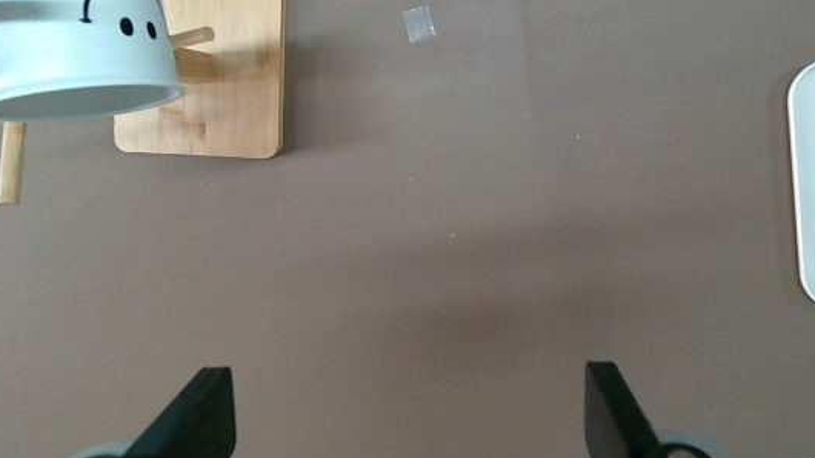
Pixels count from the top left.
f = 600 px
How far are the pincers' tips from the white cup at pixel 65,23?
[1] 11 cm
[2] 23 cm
[2] 23 cm
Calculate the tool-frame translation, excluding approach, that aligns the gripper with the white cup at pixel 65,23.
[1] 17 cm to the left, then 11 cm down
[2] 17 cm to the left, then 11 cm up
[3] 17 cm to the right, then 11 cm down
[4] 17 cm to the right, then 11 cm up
[2] 17 cm to the left, then 11 cm up
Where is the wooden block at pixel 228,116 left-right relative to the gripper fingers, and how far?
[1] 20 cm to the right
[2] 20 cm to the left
[2] 20 cm to the left
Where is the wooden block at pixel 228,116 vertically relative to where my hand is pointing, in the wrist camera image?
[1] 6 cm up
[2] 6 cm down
[1] 6 cm up
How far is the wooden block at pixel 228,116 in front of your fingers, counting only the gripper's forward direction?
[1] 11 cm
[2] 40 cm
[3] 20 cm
[2] 40 cm
